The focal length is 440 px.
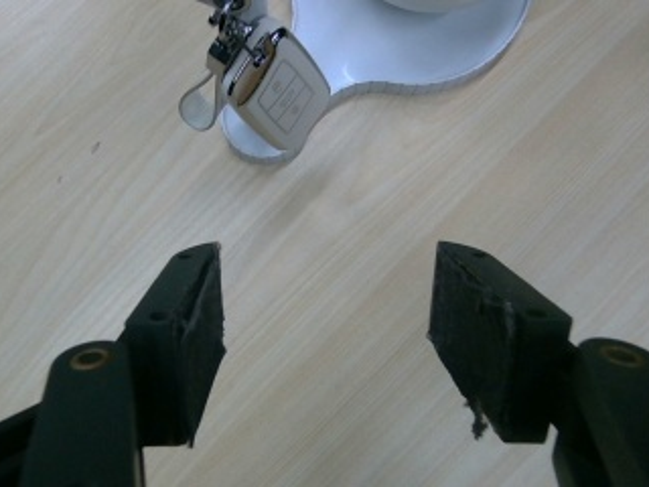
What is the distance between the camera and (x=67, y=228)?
0.942 feet

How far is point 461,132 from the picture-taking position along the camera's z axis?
31.0 cm

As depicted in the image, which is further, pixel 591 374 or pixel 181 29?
pixel 181 29

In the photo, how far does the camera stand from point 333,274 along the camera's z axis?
0.294 meters

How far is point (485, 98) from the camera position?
1.028 ft

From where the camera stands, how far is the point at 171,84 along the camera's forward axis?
0.302 metres

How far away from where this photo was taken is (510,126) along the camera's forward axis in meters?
0.312

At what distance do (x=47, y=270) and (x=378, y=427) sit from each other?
9.53 inches

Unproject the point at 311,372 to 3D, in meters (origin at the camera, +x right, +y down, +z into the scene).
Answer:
(-0.009, 0.084, 0.286)

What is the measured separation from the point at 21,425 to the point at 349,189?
255mm

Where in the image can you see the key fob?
(278,96)

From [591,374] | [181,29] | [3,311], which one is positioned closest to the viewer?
[591,374]

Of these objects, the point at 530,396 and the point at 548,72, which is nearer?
the point at 530,396

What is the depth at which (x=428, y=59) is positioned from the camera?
0.298 metres

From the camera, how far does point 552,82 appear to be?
1.044ft

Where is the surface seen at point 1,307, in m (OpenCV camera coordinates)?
(-0.217, 0.043, 0.279)

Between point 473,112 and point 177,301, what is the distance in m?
0.287

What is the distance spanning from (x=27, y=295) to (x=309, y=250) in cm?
19.1
